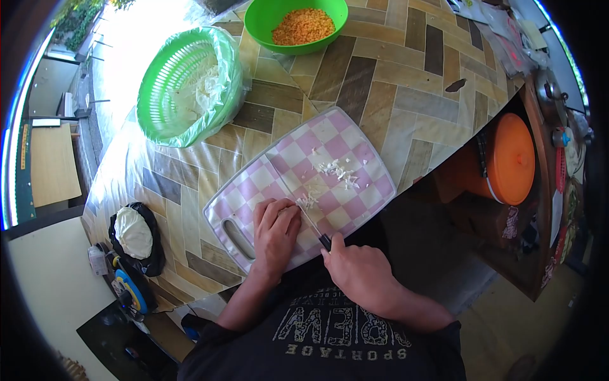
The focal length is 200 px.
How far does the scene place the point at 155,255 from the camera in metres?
0.403

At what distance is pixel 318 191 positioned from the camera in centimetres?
35.5

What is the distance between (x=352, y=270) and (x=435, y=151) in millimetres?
294

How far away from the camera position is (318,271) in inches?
14.31

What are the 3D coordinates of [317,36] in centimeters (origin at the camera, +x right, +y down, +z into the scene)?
(2.9, -29.2, 30.2)

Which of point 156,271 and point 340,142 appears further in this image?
point 156,271

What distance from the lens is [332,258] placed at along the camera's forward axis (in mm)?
285

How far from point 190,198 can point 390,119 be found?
0.459 m

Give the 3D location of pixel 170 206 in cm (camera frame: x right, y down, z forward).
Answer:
(-32.8, 5.2, 40.4)

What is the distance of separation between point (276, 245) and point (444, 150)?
0.384 meters

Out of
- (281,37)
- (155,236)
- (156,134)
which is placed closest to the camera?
(156,134)

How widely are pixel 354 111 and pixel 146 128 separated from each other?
1.290ft

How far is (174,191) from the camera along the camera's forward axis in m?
0.397

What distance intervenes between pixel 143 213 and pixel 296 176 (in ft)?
1.400

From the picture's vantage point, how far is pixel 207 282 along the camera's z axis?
1.366 ft

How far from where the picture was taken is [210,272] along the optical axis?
409 millimetres

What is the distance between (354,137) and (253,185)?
0.205 meters

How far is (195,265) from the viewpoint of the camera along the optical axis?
41.5cm

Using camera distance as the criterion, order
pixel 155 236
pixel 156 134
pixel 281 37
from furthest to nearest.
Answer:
pixel 155 236, pixel 281 37, pixel 156 134

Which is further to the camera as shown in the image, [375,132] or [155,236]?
[155,236]

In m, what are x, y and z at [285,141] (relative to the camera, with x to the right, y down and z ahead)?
(-0.031, -0.079, 0.348)

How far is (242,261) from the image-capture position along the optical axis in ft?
1.258

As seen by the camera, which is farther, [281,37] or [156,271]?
[156,271]
